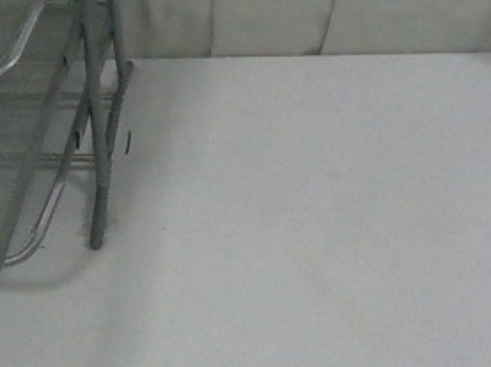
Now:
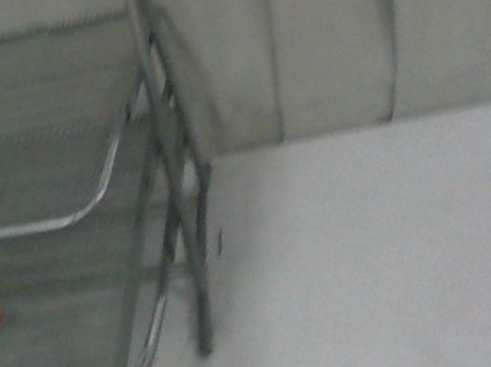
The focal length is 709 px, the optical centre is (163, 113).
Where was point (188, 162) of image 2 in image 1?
[110, 58]
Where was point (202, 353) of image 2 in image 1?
[92, 246]
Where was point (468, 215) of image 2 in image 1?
[375, 155]
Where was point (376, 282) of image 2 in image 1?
[275, 204]
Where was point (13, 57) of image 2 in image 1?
out of view
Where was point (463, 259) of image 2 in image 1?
[362, 195]
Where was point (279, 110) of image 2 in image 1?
[211, 23]
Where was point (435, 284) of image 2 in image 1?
[331, 214]
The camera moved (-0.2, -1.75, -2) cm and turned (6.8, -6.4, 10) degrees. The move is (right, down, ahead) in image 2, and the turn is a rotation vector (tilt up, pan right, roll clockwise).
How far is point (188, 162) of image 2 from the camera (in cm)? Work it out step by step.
Same point in image 1: (110, 58)
Lens distortion: small
Corrected for the turn = (110, 58) rotated by (-6.8, 6.4, -10) degrees = (188, 145)
Shift in y = 145 - 162 = -17 px
Pixels from centre = 145 - 113 = 32 px
Depth = (focal length × move down - pixels from centre × move ahead) / shift = (709 × (-1.75) - 32 × (-2)) / (-17) = (-1240.75 - (-64)) / (-17) = -1176.75 / (-17) = 69.2 cm
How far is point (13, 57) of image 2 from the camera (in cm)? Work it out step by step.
Same point in image 1: out of view, so can't triangulate
Depth by eye ≈ 68.3 cm
